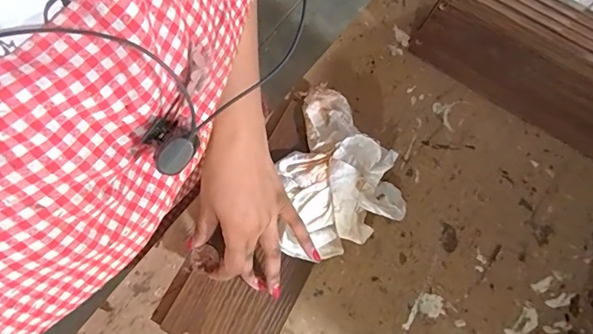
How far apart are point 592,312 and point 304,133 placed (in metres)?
0.390

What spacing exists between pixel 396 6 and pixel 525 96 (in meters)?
0.206

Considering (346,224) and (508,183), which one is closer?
(346,224)

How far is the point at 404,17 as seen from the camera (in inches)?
23.78

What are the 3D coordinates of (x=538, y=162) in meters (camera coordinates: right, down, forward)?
(0.304, -0.008, 0.578)

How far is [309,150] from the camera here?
52.1 centimetres

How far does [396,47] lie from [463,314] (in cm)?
33.7

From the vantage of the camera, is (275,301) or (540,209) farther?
(540,209)

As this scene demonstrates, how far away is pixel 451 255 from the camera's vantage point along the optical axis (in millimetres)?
541

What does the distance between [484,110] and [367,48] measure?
6.75 inches

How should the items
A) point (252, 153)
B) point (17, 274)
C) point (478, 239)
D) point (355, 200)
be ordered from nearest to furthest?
point (17, 274) → point (252, 153) → point (355, 200) → point (478, 239)

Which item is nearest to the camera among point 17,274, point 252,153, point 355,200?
point 17,274

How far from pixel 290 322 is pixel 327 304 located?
0.151ft

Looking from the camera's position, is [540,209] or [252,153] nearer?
[252,153]

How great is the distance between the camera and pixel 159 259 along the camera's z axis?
49.7 centimetres

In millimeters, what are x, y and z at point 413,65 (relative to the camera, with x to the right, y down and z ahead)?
(156, -138, 588)

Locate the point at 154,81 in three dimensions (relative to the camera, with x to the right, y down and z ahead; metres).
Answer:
(-0.070, -0.042, 0.208)

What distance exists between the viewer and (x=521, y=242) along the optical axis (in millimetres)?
554

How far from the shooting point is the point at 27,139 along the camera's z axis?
181mm

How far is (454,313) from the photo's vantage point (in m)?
0.527

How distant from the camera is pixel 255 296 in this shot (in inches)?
19.19

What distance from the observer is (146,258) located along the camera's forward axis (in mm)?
497
